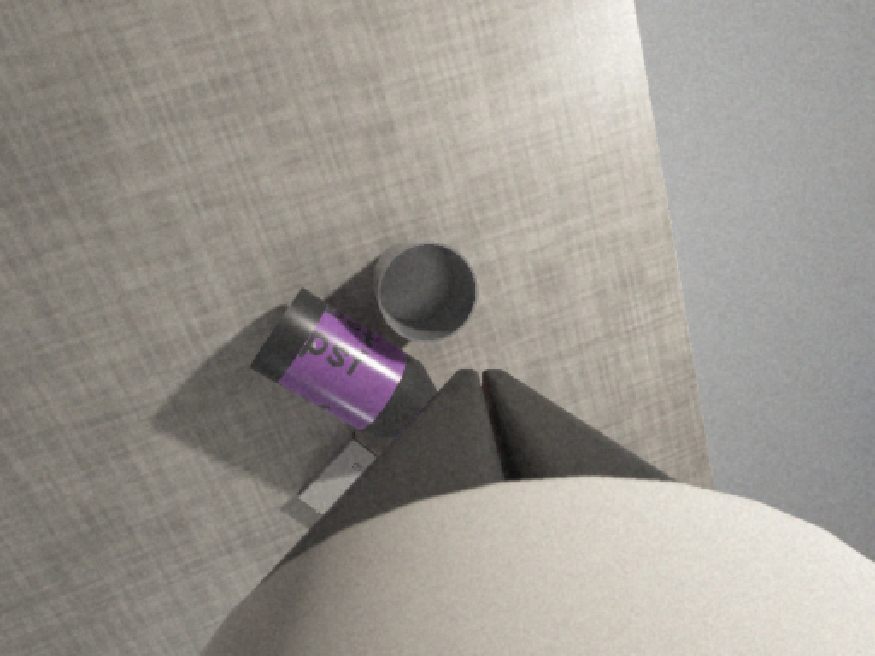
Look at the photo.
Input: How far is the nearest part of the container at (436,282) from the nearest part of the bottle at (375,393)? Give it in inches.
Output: around 0.4 inches
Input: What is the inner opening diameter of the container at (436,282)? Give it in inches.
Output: around 1.8 inches
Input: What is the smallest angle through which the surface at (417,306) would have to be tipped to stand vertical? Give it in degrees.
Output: around 90°
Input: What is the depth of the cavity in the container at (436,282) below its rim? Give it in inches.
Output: around 1.7 inches
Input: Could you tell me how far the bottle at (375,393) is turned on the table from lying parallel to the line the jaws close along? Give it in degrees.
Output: around 36°
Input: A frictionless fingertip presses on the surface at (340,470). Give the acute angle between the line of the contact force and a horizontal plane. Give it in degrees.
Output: around 89°
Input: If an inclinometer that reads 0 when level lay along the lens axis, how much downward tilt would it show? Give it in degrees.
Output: around 74°
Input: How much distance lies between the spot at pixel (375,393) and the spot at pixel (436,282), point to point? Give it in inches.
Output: around 2.9 inches
